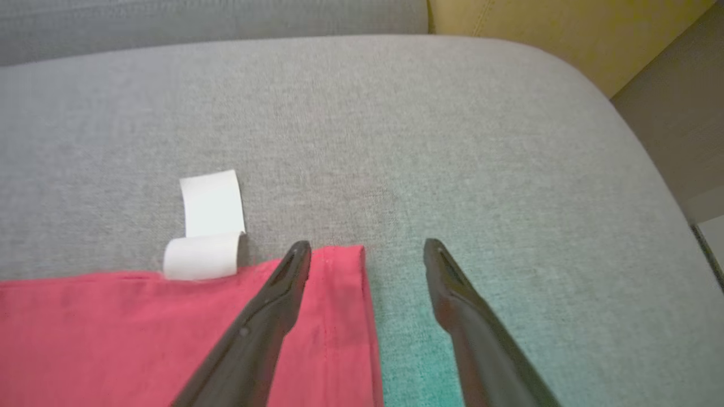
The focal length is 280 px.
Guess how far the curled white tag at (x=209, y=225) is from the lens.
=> It's roughly 13 cm from the lens.
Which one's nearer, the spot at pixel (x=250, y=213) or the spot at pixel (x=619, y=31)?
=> Going with the spot at pixel (x=250, y=213).
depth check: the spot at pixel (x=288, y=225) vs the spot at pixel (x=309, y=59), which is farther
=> The spot at pixel (x=309, y=59), by depth.
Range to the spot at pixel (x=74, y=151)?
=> Close to 14 cm.
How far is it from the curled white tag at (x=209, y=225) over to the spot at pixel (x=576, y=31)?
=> Roughly 41 cm.
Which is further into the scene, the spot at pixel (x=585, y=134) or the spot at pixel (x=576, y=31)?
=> The spot at pixel (x=576, y=31) sits farther back.
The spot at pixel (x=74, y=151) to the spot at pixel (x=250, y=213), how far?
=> Estimated: 10 cm.
